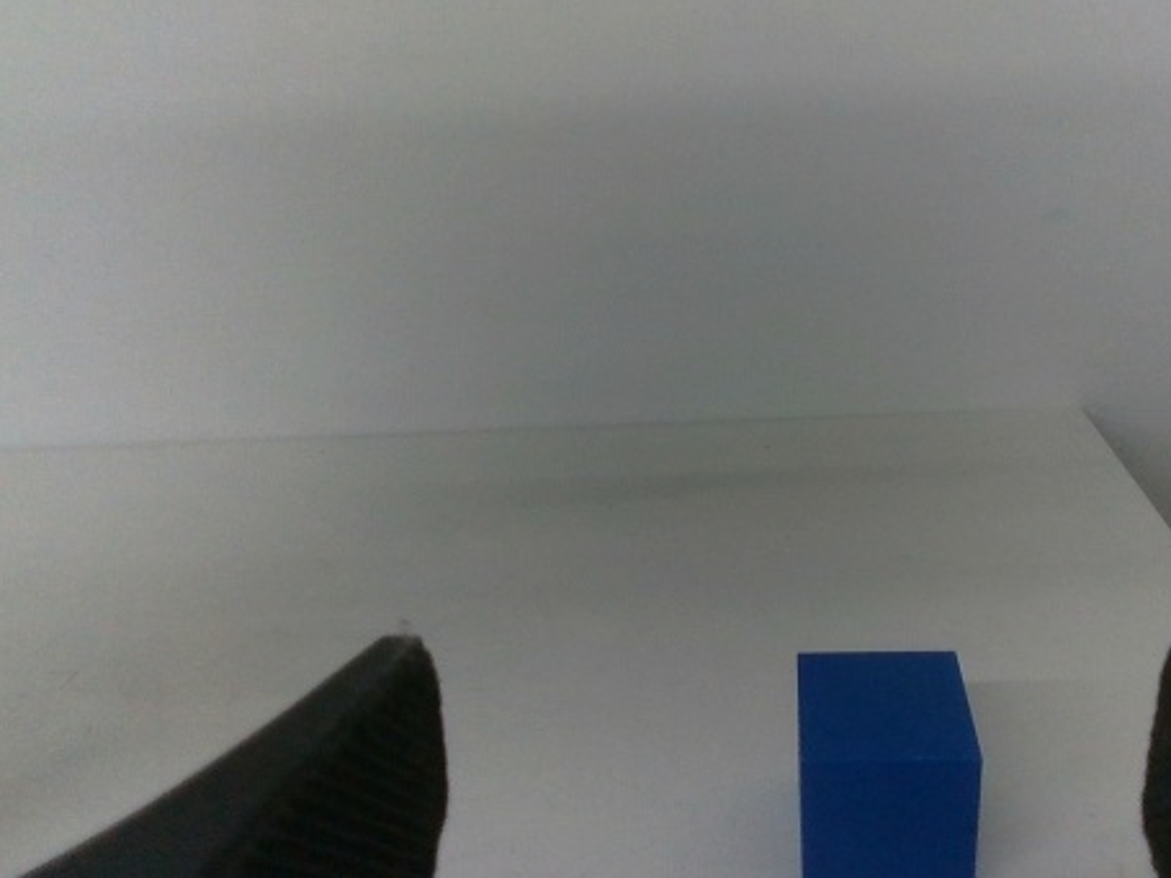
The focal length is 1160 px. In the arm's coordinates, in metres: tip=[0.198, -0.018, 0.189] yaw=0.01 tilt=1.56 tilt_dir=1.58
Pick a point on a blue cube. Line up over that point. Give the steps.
Blue cube: pixel (886, 732)
Spot straight below the gripper: below the image
Offset right in the image ≈ 0.031 m
Offset up in the image ≈ 0.174 m
Image right, in the arm's axes = (cos(yaw), sin(yaw)) = (cos(0.01), sin(0.01)) = (1.000, 0.010)
Image up, in the arm's axes = (-sin(yaw), cos(yaw)) = (-0.010, 1.000)
Move = offset right × image right + offset up × image up = 0.031 × (1.000, 0.010) + 0.174 × (-0.010, 1.000) = (0.029, 0.174) m
Target = tip + move = (0.198, -0.018) + (0.029, 0.174) = (0.227, 0.156) m
Distance to move = √(0.029² + 0.174²) = 0.176 m
Lined up already (within 0.02 m)? 0.176 ≥ 0.02, so no
